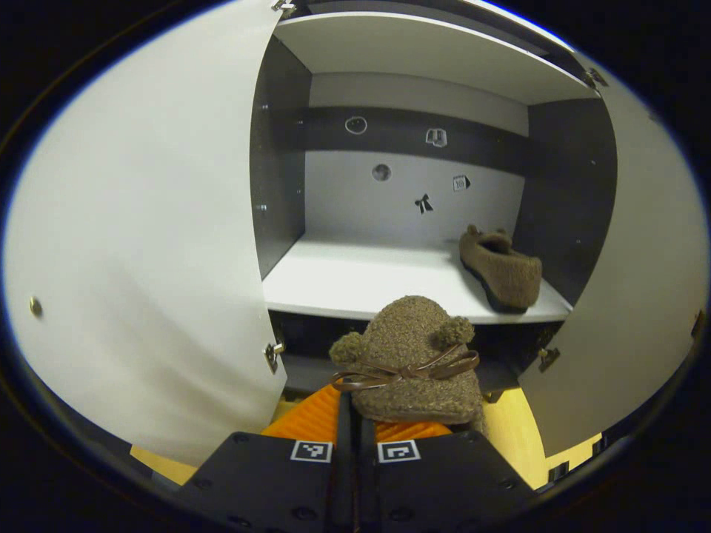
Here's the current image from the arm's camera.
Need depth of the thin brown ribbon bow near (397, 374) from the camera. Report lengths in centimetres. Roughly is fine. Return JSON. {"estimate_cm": 11}
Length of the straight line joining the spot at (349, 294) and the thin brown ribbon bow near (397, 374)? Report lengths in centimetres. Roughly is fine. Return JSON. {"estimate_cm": 19}
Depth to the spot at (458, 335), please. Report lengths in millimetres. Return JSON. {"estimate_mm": 115}
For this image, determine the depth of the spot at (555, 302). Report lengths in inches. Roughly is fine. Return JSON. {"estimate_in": 11}
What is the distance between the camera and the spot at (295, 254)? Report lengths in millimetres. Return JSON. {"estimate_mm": 409}
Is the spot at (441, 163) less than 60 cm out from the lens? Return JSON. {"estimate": true}
